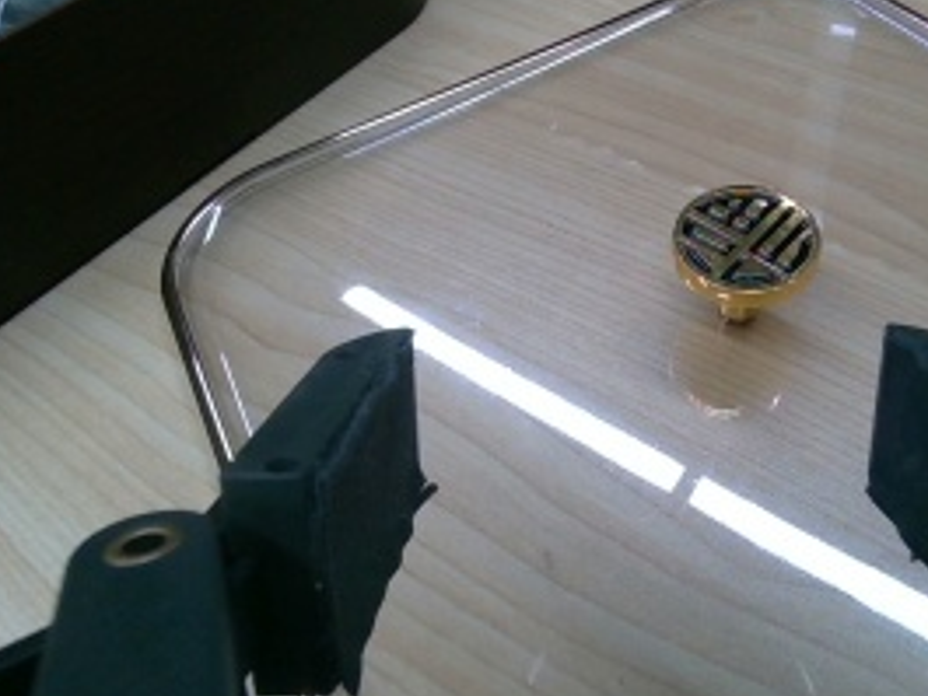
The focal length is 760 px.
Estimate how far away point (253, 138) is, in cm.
25.3
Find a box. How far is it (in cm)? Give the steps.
Pixel: (33, 148)
Endpoints: (52, 16), (155, 207)
Apparent span = √((155 - 52)² + (207 - 16)²) = 217 px
True span ≈ 6.0 cm
Depth = focal length × true span / apparent span = 760 × 6.0 / 217 = 21.0 cm
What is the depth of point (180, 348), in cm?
20.0
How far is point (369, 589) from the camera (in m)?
0.076
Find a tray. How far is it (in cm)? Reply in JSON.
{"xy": [660, 585], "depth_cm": 15.4}
